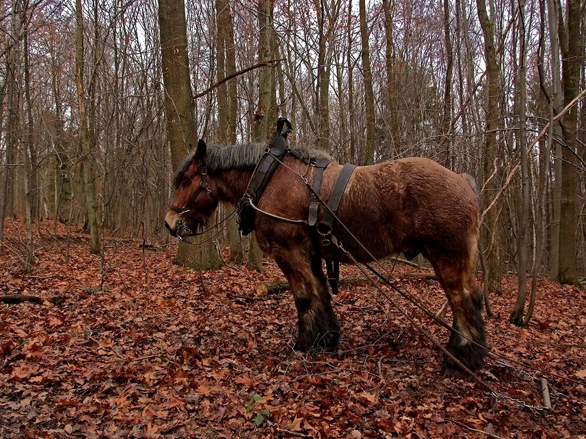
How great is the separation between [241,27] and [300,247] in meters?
14.2

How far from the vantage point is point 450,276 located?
4071mm

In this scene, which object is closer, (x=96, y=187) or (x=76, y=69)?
(x=76, y=69)

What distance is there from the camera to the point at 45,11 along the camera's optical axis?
43.3 feet

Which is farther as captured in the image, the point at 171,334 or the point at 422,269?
the point at 422,269

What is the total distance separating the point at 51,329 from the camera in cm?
499

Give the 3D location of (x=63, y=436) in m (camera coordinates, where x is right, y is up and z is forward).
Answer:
(-1.61, -1.52, 2.89)

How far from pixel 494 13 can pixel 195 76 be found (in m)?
13.0

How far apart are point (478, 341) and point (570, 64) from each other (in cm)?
898

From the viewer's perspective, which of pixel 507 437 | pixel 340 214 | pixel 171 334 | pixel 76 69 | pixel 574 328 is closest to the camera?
pixel 507 437

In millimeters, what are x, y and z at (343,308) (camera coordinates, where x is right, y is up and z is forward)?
(797, -1403, 6608)

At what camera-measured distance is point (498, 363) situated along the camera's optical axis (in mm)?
4278

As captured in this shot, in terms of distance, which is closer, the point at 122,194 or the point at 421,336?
the point at 421,336

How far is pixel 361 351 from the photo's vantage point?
4806 mm

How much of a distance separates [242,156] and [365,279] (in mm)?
4576

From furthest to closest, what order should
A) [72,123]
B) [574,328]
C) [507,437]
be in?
[72,123] > [574,328] > [507,437]

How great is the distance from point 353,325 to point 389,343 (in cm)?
75

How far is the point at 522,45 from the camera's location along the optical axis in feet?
20.1

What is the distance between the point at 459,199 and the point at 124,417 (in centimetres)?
342

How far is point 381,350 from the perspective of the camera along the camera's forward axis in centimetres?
481

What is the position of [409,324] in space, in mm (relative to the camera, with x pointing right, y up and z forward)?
(1594, -1436, 5730)

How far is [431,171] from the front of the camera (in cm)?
407

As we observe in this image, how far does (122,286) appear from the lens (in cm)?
764
